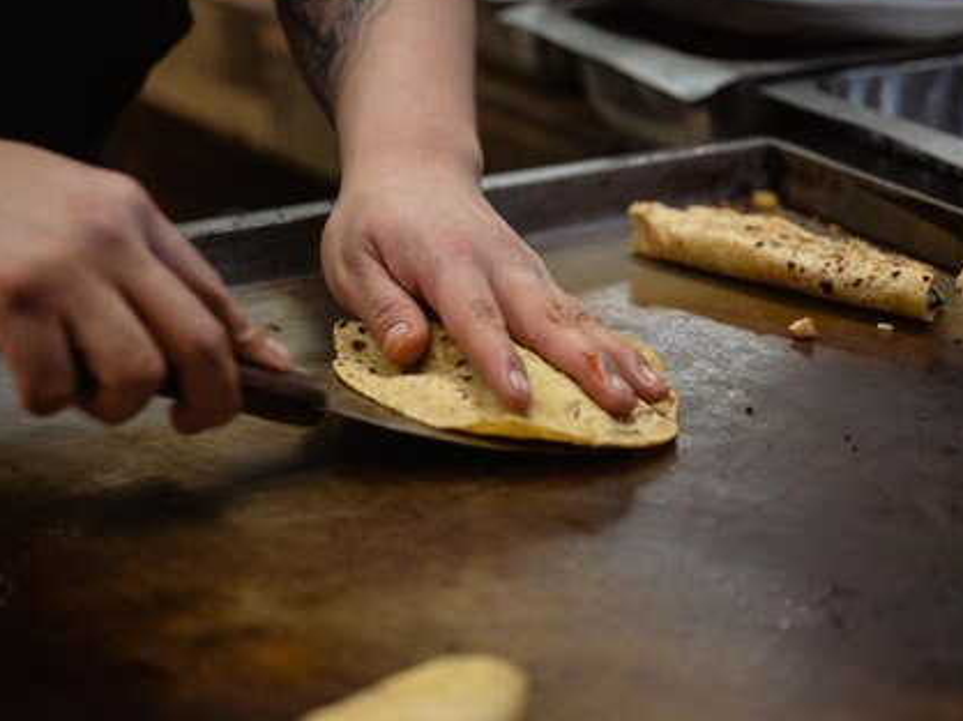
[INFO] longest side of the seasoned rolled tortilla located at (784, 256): 15cm
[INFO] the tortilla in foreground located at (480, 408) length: 15cm
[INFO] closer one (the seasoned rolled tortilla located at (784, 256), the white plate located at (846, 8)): The seasoned rolled tortilla
